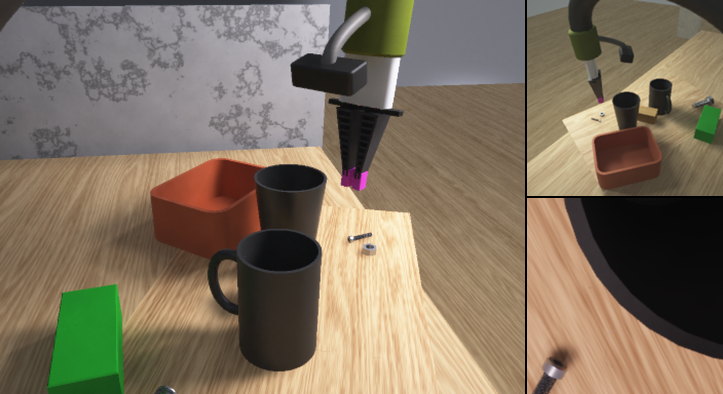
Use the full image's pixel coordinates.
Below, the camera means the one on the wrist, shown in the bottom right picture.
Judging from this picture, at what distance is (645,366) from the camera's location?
9.53 inches

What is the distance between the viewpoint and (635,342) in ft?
0.783

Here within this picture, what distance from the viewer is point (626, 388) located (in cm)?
24.4

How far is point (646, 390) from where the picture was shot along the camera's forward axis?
0.805ft

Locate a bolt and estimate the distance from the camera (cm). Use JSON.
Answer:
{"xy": [542, 388], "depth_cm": 23.1}

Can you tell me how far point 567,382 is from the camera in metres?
0.239
